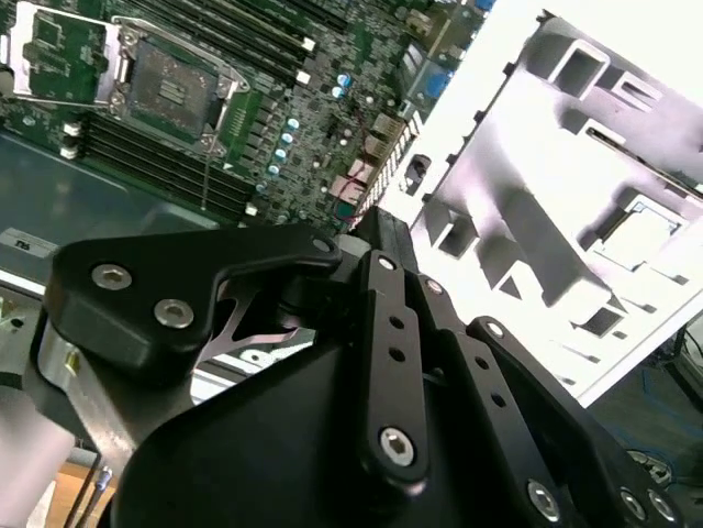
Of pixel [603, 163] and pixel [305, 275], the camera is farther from pixel [603, 163].
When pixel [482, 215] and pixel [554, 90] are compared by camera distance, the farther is pixel [482, 215].
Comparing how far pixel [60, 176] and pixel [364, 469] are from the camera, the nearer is pixel [364, 469].
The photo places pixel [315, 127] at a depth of 337 mm.
